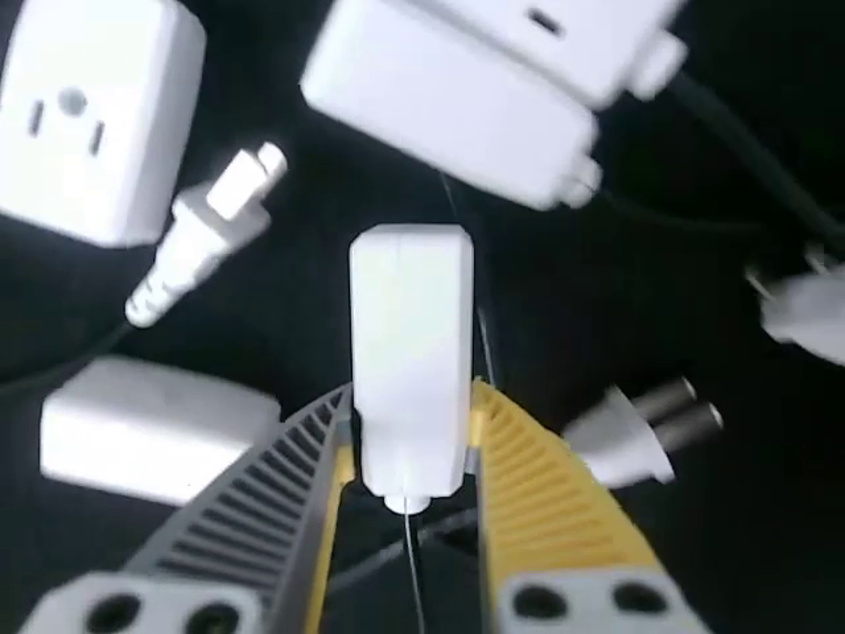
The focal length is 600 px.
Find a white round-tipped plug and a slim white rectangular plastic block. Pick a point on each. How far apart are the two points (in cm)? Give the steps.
White round-tipped plug: pixel (205, 243), depth ≈ 12.4 cm
Slim white rectangular plastic block: pixel (411, 297), depth ≈ 11.2 cm
Gap in the image plane ≈ 4.4 cm
Depth gap = 12.4 − 11.2 = 1.2 cm
Total distance = √(gap in the image plane² + depth gap²) = √(4.4² + 1.2²) = 4.6 cm
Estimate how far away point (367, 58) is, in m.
0.097
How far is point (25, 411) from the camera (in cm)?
16.4
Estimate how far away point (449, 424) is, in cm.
11.6
